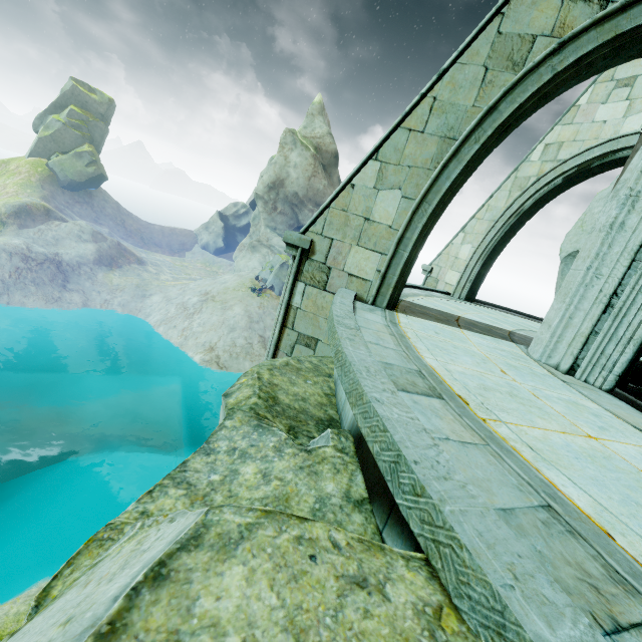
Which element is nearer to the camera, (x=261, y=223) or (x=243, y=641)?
(x=243, y=641)

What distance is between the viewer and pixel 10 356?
27.6 m

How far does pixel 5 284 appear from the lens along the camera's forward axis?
31.5m

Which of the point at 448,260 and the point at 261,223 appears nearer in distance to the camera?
the point at 448,260

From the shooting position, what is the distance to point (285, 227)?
48125mm

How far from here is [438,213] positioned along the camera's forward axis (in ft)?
14.6

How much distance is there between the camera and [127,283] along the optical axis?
3966 centimetres

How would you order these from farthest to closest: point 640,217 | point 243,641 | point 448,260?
1. point 448,260
2. point 640,217
3. point 243,641

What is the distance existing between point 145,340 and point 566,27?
126ft

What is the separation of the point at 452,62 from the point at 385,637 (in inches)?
212

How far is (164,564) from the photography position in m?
0.99

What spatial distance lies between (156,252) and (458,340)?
209 feet

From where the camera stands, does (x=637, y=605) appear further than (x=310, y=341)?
No

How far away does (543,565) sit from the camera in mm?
1177

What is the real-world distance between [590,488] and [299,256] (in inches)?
166

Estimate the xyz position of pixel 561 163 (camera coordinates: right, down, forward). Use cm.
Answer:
(584, -384, 780)

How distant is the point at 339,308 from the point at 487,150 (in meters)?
2.89

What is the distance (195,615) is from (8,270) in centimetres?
4418

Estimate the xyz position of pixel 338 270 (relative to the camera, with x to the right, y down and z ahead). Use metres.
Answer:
(0.27, -0.79, 4.98)

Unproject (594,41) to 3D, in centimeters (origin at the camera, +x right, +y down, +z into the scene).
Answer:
(305, -311, 358)

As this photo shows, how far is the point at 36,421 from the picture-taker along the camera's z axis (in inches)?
981

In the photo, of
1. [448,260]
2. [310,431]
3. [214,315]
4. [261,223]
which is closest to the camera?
[310,431]

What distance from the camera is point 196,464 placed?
7.09ft
